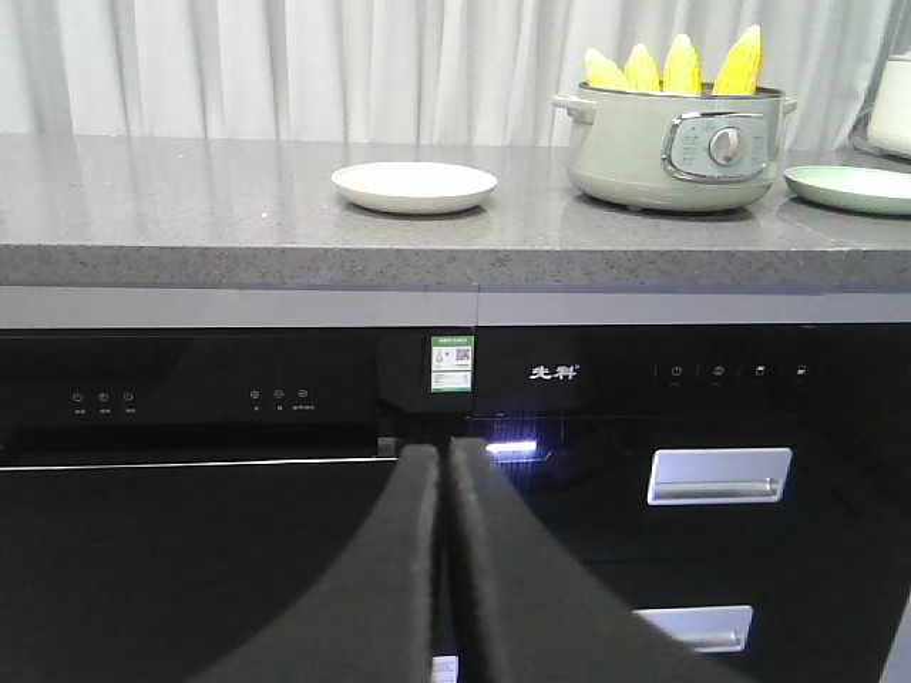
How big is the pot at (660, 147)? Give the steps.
Actual size: about 23.3 cm
Opposite edges: (570, 145), (779, 151)
Apparent size = sqrt((779 - 570)^2 + (151 - 145)^2) = 209 px
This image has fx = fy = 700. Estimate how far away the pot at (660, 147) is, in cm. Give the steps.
Depth = focal length * actual size / apparent size = 700 * 23.3 / 209 = 78.0 cm
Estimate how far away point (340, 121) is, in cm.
125.9
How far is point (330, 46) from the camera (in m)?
1.21
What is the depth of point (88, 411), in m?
0.73
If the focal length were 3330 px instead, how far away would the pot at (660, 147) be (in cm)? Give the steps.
Depth = focal length * actual size / apparent size = 3330 * 23.3 / 209 = 371.2 cm
